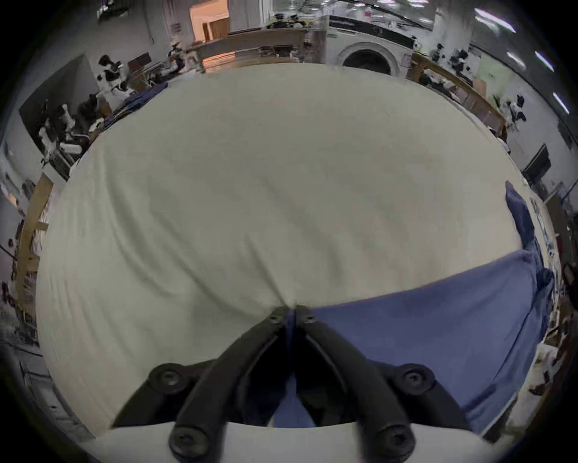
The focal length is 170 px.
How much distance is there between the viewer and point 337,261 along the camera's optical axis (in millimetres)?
122

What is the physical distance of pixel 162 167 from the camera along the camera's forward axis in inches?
6.73

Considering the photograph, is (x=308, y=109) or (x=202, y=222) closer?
(x=202, y=222)

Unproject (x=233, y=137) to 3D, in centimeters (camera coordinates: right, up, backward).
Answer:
(-7.1, 12.0, -18.8)

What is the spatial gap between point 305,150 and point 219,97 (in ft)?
0.859

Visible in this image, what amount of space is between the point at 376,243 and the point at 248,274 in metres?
0.103

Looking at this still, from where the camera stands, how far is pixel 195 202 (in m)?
0.145

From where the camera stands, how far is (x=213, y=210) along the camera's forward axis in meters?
0.141

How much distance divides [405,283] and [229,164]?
0.655 ft

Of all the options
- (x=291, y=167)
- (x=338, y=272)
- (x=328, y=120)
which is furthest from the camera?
(x=328, y=120)

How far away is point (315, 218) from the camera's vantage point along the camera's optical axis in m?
0.137

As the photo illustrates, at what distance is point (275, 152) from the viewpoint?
0.172 metres

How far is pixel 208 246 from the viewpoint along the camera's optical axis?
0.417ft

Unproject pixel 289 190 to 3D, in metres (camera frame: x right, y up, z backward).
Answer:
(0.000, 0.037, -0.149)

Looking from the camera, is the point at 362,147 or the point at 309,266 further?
the point at 362,147

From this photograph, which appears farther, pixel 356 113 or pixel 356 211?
pixel 356 113

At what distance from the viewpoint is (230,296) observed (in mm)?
112

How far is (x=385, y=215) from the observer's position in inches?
5.42

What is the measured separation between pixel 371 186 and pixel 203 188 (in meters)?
0.164

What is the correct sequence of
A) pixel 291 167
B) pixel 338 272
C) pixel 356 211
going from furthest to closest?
pixel 291 167 → pixel 356 211 → pixel 338 272

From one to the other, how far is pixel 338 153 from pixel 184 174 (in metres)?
0.172

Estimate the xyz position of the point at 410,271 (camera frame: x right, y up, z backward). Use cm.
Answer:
(9.9, -3.2, -11.6)

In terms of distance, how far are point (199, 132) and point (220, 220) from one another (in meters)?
0.166
